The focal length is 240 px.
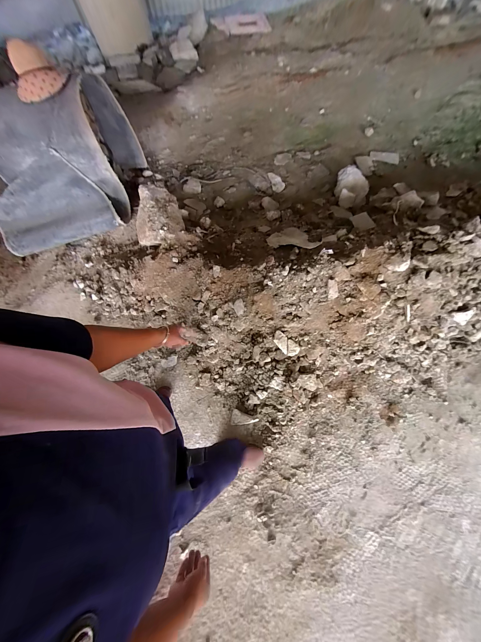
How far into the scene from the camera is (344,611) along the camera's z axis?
0.994m

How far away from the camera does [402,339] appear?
1.254 meters

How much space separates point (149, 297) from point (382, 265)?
51.33 inches

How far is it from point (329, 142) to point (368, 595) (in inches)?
120.04

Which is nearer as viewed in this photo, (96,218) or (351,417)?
(351,417)

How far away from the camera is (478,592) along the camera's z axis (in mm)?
1005

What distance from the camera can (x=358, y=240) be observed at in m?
1.276

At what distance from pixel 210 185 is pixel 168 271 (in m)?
0.975

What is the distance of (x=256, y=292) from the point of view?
49.38 inches

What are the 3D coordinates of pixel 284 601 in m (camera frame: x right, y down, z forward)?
(0.190, 1.212, 1.017)

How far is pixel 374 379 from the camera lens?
129.9 centimetres

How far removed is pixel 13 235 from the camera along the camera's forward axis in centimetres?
161.3

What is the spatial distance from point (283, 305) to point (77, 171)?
4.977 feet

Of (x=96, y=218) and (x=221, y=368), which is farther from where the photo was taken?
(x=96, y=218)

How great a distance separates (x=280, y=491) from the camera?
115.0 centimetres

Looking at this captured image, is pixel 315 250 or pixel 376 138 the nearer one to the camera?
pixel 315 250

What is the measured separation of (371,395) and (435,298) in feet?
1.979

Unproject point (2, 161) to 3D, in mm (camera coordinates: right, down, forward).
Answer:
(-1431, -956, 1412)

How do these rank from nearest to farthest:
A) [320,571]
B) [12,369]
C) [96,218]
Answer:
[12,369] → [320,571] → [96,218]

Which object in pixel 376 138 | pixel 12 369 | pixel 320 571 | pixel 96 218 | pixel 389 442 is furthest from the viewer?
pixel 376 138

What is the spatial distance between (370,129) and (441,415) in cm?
227.2

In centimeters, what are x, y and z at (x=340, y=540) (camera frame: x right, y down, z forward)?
(45.6, 100.5, 107.9)

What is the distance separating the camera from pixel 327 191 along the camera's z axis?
71.03 inches
